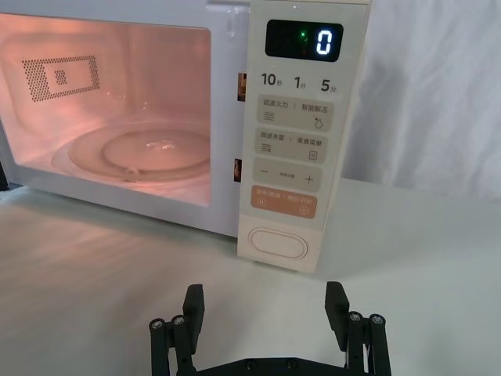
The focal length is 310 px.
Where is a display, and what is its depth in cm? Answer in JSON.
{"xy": [293, 39], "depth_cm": 21.5}
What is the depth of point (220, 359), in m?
0.236
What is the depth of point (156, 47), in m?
0.562
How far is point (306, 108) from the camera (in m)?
0.234
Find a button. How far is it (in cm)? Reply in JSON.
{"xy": [274, 242], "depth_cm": 29.8}
